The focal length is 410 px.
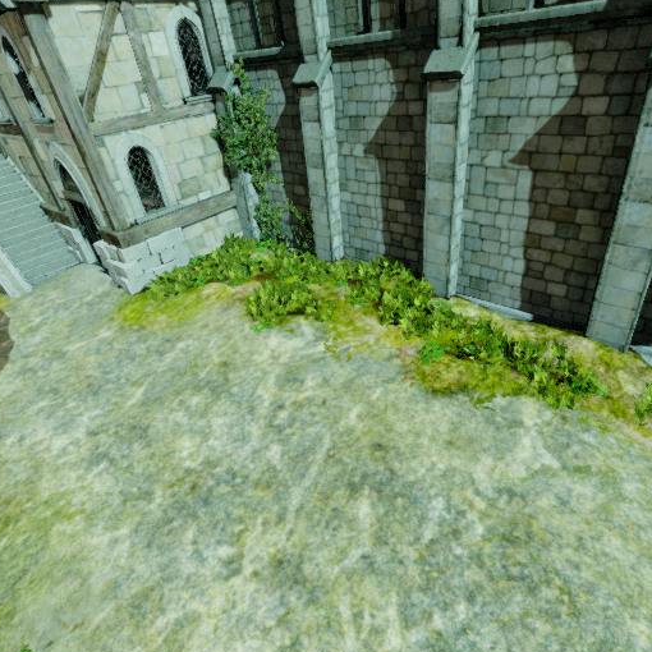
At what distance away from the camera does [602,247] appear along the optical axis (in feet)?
24.2

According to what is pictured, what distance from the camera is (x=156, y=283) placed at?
12371 mm

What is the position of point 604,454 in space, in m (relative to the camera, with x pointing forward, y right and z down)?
(5.87, 4.06, 1.85)

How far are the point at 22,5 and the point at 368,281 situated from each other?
31.6 feet

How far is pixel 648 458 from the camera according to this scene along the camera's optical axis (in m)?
5.87

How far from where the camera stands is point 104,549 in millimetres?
6211

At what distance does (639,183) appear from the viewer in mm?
6153

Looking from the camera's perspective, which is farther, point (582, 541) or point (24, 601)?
point (24, 601)

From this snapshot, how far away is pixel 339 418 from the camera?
7.07 meters

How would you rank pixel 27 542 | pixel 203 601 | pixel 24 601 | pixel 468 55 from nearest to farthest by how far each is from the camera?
pixel 203 601, pixel 24 601, pixel 27 542, pixel 468 55

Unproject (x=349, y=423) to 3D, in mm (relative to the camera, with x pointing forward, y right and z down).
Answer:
(6948, 418, 1610)

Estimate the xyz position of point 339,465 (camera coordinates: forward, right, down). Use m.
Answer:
(6.36, 0.23, 2.10)

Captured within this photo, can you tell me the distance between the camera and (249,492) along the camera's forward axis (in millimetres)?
6458

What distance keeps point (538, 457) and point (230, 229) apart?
11.6m

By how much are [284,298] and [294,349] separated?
1770mm

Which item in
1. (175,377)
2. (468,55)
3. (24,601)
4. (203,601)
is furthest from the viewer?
(175,377)

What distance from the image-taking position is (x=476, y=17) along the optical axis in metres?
7.06

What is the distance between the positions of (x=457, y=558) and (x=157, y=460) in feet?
16.6

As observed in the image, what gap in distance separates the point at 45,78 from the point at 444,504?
1257 cm

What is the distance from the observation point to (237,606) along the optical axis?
16.8ft

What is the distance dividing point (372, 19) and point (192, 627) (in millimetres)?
10997

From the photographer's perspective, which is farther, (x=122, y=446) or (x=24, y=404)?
(x=24, y=404)
